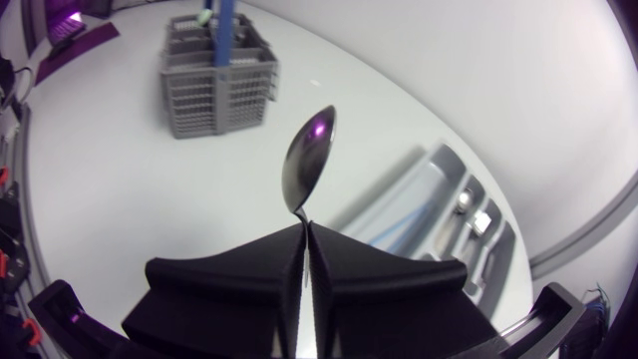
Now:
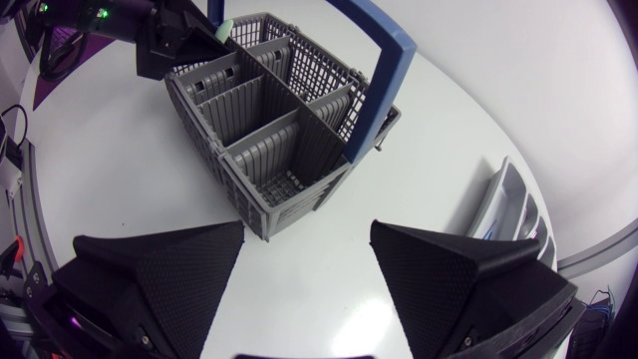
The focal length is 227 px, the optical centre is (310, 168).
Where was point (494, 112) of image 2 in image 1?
[441, 112]
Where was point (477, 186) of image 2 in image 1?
[407, 167]
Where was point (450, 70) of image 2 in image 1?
[394, 76]
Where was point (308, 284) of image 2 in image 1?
[210, 216]
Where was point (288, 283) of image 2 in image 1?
[193, 213]
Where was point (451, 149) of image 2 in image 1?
[378, 133]
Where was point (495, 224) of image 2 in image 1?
[431, 203]
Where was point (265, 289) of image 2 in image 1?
[174, 215]
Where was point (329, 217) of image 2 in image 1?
[239, 167]
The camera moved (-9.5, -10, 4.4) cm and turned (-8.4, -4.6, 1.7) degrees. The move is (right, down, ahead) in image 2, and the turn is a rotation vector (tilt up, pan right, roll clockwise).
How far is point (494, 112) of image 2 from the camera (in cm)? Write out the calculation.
Same point in image 1: (441, 112)
Lens distortion: too large to triangulate
Depth by eye ~ 47.2 cm
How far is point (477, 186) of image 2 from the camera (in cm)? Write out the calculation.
Same point in image 1: (407, 167)
Lens distortion: too large to triangulate
Depth by eye ~ 33.6 cm
